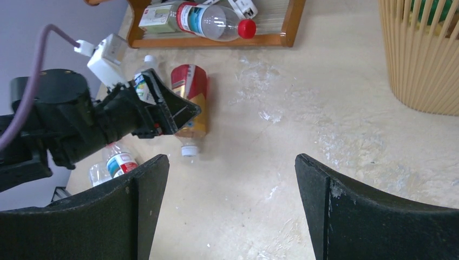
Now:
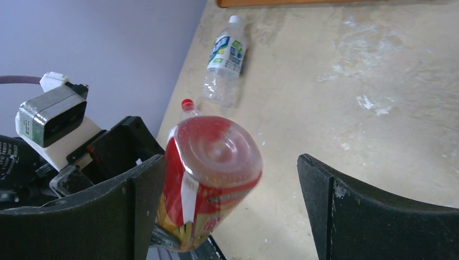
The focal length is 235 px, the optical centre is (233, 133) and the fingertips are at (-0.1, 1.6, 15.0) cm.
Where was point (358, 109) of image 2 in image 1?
[261, 121]
